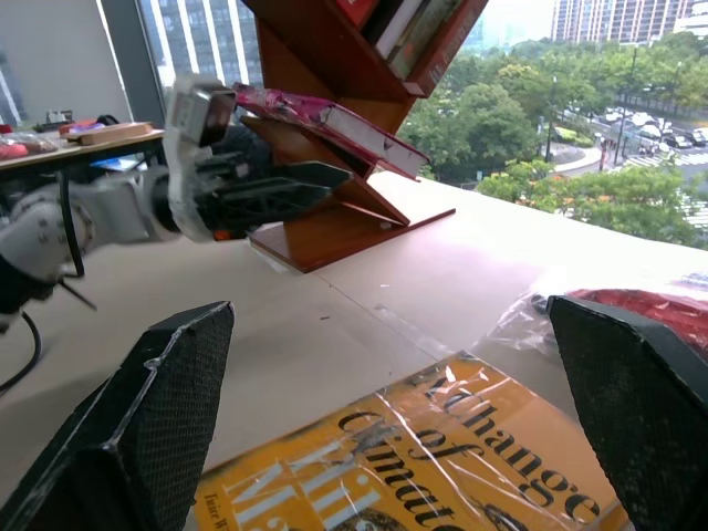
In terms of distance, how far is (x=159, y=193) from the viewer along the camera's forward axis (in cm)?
34.3

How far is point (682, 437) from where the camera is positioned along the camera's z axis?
0.202 feet

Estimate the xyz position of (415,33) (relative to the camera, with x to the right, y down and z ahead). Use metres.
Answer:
(0.080, -0.263, 0.490)

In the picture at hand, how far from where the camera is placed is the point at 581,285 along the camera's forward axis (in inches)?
16.89

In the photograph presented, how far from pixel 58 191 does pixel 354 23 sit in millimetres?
311

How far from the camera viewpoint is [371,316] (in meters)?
0.424

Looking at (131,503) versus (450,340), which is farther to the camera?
(450,340)

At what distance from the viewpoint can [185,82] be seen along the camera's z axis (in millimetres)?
316

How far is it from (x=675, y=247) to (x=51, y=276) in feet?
2.061

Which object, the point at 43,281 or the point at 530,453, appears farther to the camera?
the point at 43,281

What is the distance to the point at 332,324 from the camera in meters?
0.418

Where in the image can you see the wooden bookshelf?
(342, 210)

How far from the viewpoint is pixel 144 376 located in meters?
0.066

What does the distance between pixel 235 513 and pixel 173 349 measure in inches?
7.65

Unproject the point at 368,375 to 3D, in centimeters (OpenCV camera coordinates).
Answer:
(1.8, 8.7, 33.9)

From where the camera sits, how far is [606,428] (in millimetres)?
78

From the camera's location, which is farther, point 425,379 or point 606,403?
point 425,379

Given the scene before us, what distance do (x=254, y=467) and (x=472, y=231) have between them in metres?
0.437
